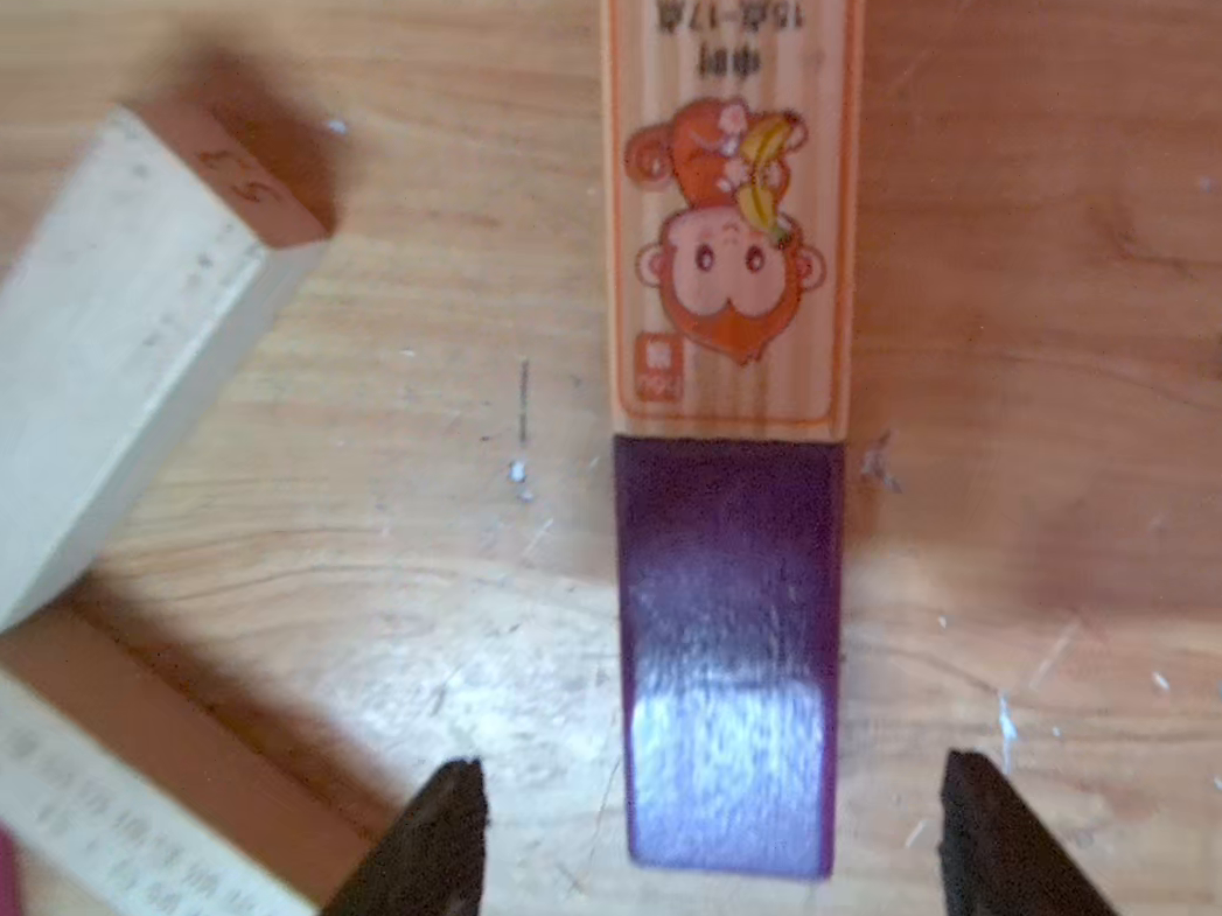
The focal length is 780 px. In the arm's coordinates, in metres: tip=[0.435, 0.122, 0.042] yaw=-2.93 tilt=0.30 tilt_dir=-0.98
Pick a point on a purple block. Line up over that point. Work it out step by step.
Purple block: at (730, 642)
Going straight down, the gripper lands at: (727, 764)
Gap right in the image ~ 0.000 m
Gap up in the image ~ 0.016 m
Image right, in the arm's axes = (cos(yaw), sin(yaw)) = (cos(-2.93), sin(-2.93)) = (-0.978, -0.210)
Image up, in the arm's axes = (-sin(yaw), cos(yaw)) = (0.210, -0.978)
Move = gap right * image right + gap up * image up = 0.000 * (-0.978, -0.210) + 0.016 * (0.210, -0.978) = (0.003, -0.016) m
New position = tip + move = (0.435, 0.122) + (0.003, -0.016) = (0.438, 0.106) m
Distance to move = sqrt(0.003**2 + (-0.016)**2) = 0.016 m
Lined up to begin with (within 0.02 m)? 0.016 < 0.02, so yes
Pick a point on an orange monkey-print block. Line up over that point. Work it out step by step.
Orange monkey-print block: at (732, 146)
Going straight down, the gripper lands at: (727, 764)
Gap right in the image ~ 0.000 m
Gap up in the image ~ 0.073 m
Image right, in the arm's axes = (cos(yaw), sin(yaw)) = (cos(-2.93), sin(-2.93)) = (-0.978, -0.210)
Image up, in the arm's axes = (-sin(yaw), cos(yaw)) = (0.210, -0.978)
Move = gap right * image right + gap up * image up = 0.000 * (-0.978, -0.210) + 0.073 * (0.210, -0.978) = (0.015, -0.071) m
New position = tip + move = (0.435, 0.122) + (0.015, -0.071) = (0.450, 0.051) m
Distance to move = sqrt(0.015**2 + (-0.071)**2) = 0.073 m
Lined up to begin with (within 0.02 m)? 0.073 >= 0.02, so no
